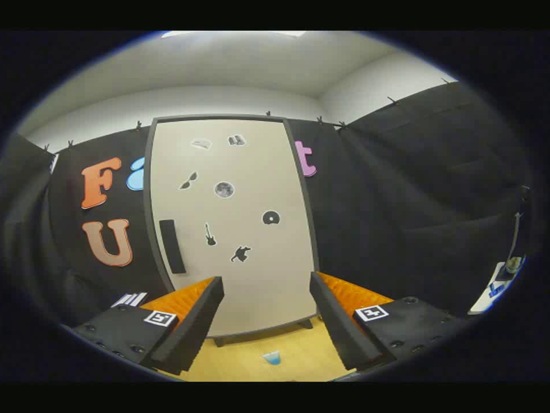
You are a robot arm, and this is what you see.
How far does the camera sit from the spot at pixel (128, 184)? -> 86.7 centimeters
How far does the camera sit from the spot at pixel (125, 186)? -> 85.8 centimeters
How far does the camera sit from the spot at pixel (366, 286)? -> 109.1 centimeters
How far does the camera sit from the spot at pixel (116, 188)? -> 83.2 centimeters
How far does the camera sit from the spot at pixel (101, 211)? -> 76.5 centimeters
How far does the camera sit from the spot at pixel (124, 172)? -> 86.7 centimeters
